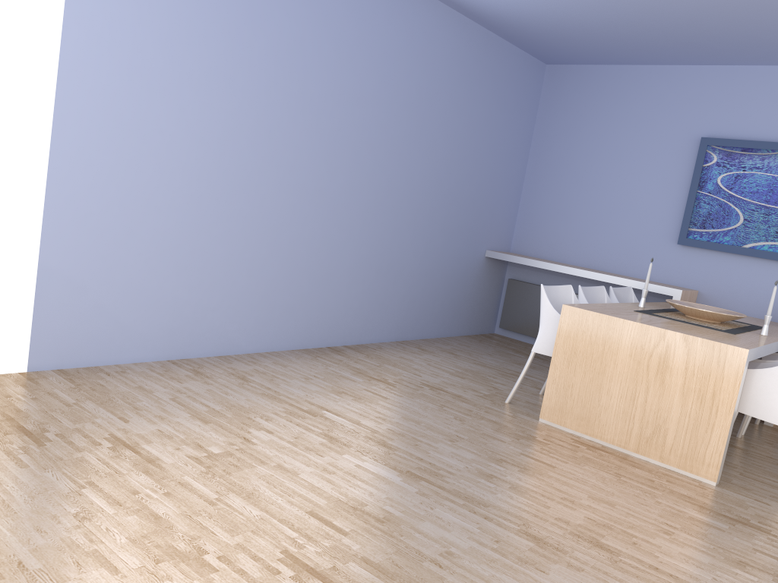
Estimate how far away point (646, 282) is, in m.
4.569
